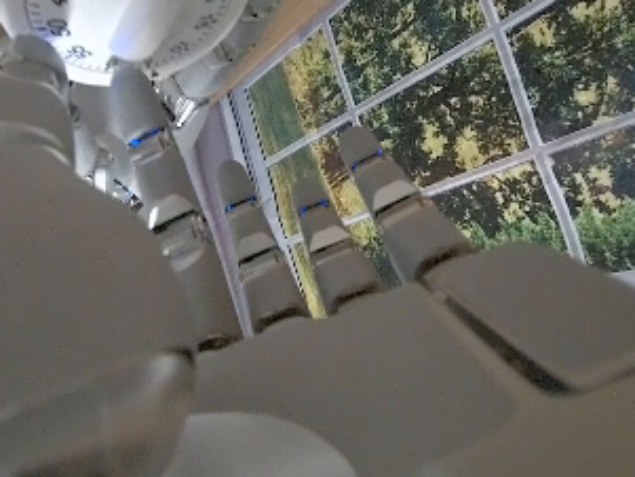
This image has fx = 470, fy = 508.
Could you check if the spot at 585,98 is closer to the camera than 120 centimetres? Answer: yep
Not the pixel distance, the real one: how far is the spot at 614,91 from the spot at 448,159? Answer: 17.0 centimetres
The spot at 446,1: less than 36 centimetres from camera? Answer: nope
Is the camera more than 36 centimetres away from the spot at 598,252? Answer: yep
